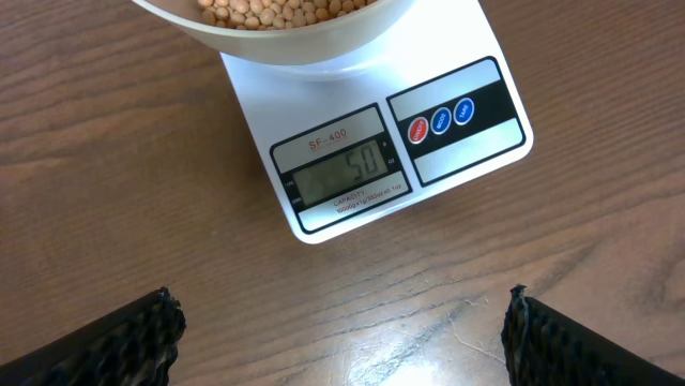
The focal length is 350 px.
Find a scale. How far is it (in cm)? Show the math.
Pixel: (383, 123)
Opposite edges: (260, 153), (503, 57)
Span in the image = sqrt((503 - 260)^2 + (153 - 57)^2) = 261 px
Actual span ≈ 15.0 cm
Depth = focal length * actual span / span in the image = 350 * 15.0 / 261 = 20.1 cm
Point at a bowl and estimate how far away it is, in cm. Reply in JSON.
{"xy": [307, 44], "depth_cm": 13.0}
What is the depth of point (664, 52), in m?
0.217
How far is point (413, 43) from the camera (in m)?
0.199
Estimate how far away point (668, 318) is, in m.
0.204
